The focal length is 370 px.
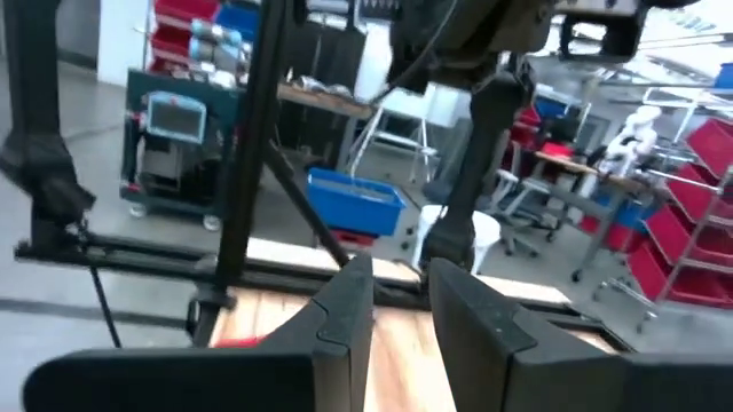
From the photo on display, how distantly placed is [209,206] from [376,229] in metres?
1.097

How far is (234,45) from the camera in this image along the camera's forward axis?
2.142 meters

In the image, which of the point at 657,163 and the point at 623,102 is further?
the point at 623,102

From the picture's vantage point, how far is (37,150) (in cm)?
45.9

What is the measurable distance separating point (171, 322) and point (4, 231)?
3.547 feet

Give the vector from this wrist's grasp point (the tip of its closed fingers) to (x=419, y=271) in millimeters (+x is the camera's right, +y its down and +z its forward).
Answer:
(88, 103, 602)

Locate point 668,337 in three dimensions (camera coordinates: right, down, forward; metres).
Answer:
(2.193, 0.941, 2.681)

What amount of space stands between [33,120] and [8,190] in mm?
2439

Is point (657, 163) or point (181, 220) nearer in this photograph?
point (181, 220)

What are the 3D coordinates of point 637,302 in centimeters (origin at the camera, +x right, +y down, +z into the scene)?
(228.9, 80.3, 312.1)

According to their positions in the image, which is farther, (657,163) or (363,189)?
(657,163)

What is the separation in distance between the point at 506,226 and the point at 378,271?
3.387 m

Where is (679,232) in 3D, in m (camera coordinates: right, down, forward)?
(2.211, 0.174, 2.604)

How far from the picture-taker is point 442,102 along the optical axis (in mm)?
4822

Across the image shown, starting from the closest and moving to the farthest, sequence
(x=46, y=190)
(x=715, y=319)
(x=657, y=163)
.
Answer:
(x=46, y=190) → (x=657, y=163) → (x=715, y=319)

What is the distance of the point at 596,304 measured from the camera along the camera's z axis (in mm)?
2914

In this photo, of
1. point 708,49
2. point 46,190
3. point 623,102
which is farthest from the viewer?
point 623,102

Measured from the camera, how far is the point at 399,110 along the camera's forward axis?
4900 mm

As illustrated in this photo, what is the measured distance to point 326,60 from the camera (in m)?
3.951

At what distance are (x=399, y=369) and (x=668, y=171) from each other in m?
3.329

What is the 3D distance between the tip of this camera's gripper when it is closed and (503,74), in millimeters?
479

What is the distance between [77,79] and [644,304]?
23.392 feet

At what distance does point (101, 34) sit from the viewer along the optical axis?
4.599m

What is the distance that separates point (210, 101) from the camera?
2097mm

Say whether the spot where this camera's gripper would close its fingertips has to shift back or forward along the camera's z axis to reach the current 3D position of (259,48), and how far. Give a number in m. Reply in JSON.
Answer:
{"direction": "forward", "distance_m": 0.360}

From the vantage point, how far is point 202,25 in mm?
2001

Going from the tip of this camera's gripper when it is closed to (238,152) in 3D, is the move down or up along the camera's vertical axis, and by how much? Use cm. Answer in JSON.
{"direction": "up", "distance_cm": 9.5}
